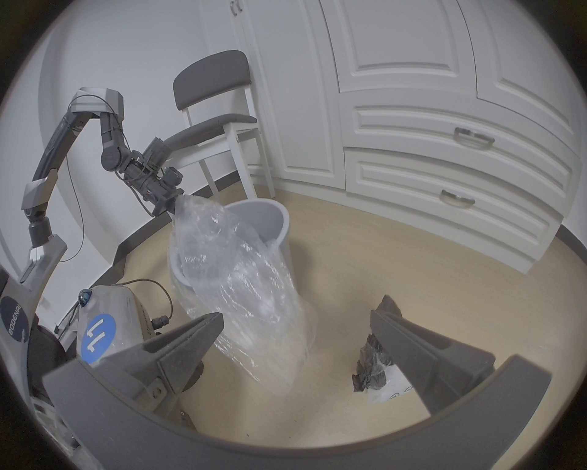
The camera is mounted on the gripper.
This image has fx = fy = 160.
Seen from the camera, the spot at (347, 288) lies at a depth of 15.5 in.
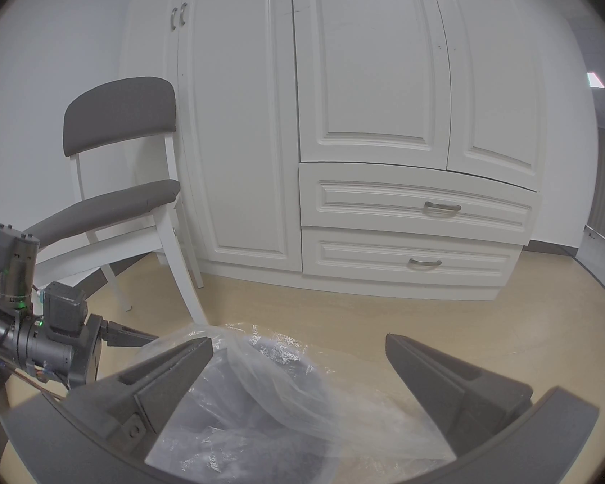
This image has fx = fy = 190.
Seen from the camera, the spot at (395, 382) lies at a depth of 13.9 in.
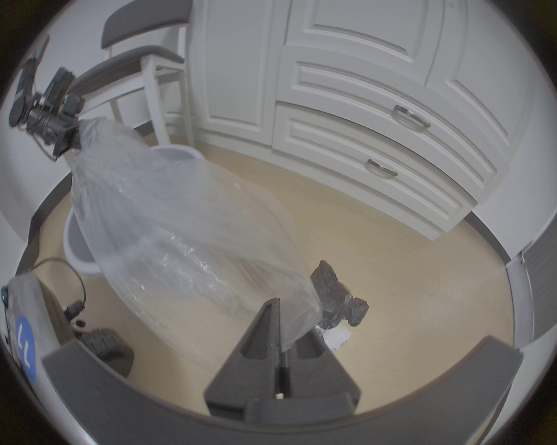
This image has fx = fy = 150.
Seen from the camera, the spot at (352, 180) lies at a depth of 19.8 in.
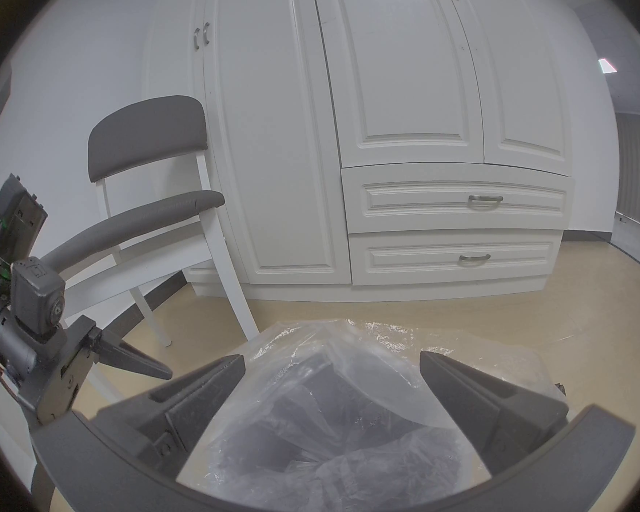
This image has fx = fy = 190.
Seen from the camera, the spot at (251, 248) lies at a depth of 25.6 in.
